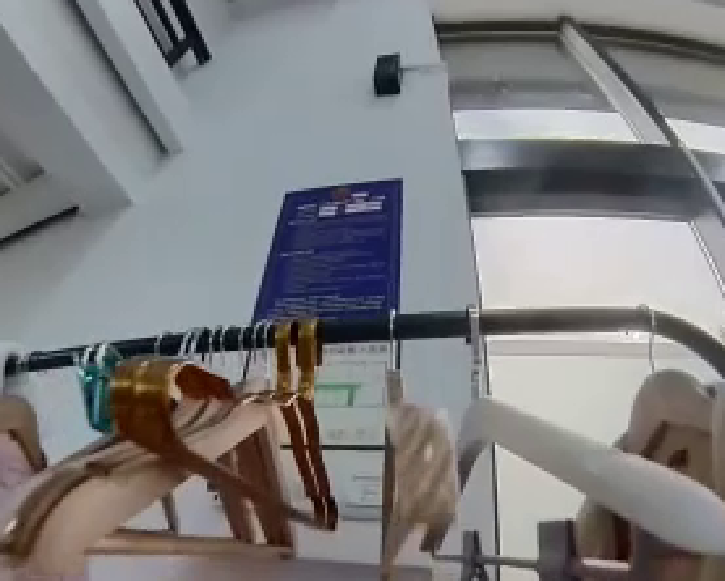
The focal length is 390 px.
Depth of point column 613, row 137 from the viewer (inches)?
71.5 in

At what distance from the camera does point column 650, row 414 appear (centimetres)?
28.8 cm

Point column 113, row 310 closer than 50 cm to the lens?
no

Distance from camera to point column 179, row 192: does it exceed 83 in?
no

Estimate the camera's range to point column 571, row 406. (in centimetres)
93.8 cm

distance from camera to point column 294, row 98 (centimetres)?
153.6 cm

